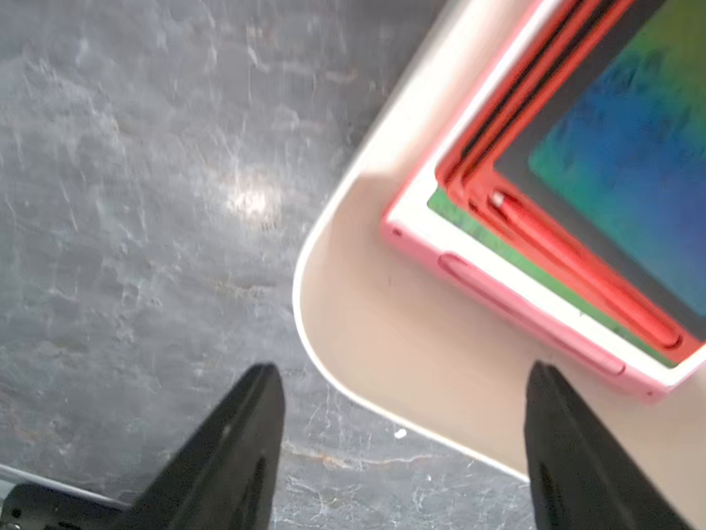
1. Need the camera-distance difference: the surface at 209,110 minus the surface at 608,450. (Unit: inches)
Approximately 4.7 in.
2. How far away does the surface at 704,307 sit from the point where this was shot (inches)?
Approximately 7.0 in.
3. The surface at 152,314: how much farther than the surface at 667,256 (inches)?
Approximately 2.8 in.
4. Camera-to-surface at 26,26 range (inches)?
Approximately 7.1 in.
